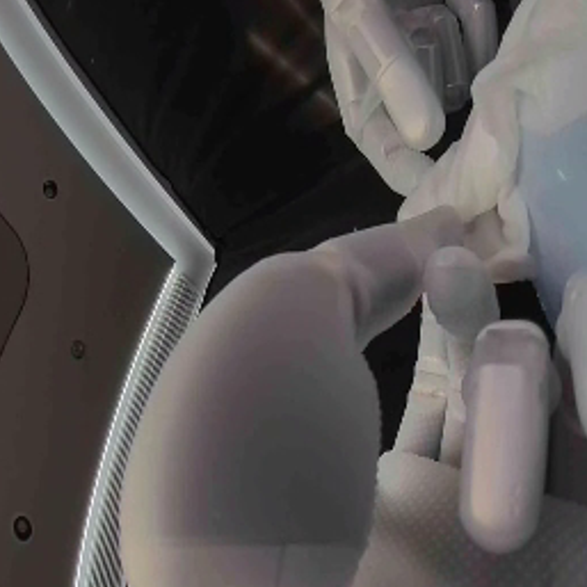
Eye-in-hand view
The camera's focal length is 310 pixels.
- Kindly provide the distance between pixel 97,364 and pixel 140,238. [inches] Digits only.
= 18.1
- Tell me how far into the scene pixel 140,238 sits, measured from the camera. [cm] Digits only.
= 131.5
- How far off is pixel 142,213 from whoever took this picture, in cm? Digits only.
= 131.8
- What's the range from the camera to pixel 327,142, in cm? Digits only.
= 108.9
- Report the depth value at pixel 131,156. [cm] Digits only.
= 128.6
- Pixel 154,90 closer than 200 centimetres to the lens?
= Yep
